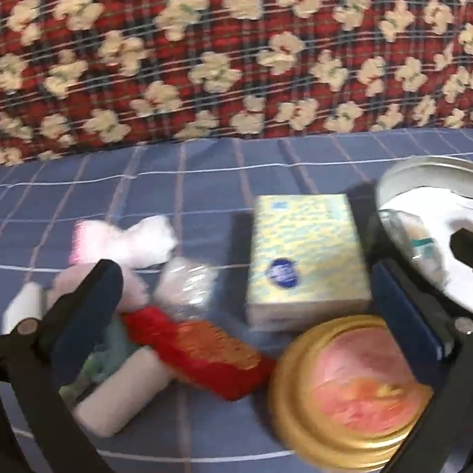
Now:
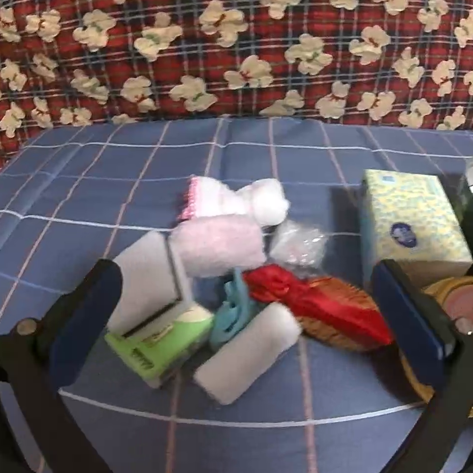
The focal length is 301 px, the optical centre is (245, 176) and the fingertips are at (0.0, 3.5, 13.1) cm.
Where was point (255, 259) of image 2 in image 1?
[134, 301]
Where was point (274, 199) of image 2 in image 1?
[155, 239]
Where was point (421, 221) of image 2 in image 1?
[308, 254]
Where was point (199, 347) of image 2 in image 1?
[88, 384]
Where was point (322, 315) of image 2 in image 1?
[185, 362]
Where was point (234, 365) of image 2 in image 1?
[107, 404]
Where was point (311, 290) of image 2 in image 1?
[180, 335]
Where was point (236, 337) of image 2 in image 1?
[109, 379]
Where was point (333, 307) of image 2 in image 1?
[196, 354]
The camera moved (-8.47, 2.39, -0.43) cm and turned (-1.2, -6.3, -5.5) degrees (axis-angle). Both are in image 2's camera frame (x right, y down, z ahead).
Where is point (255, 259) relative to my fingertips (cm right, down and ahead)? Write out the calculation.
In image 1: (134, 301)
Lens distortion: too large to triangulate
Depth by eye ≈ 22.1 cm
Right of the camera = (x - centre x) × depth / focal length = (255 - 245) × 22.1 / 301 = 0.7 cm
Down from the camera = (y - centre y) × depth / focal length = (259 - 176) × 22.1 / 301 = 6.1 cm
From the fingertips = (right, down, depth) - fingertips = (0.7, 6.1, 22.1) - (0.0, 3.5, 13.1) = (0.7, 2.6, 9.0) cm
Between the fingers? no
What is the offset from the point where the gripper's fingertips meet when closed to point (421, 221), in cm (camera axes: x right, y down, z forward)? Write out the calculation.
In image 1: (308, 254)
Lens distortion: too large to triangulate
Depth by eye ≈ 22.9 cm
Right of the camera ≈ 15.3 cm
Down from the camera ≈ 3.9 cm
From the fingertips = (right, down, depth) - fingertips = (15.3, 3.9, 22.9) - (0.0, 3.5, 13.1) = (15.3, 0.4, 9.8) cm
Between the fingers? no
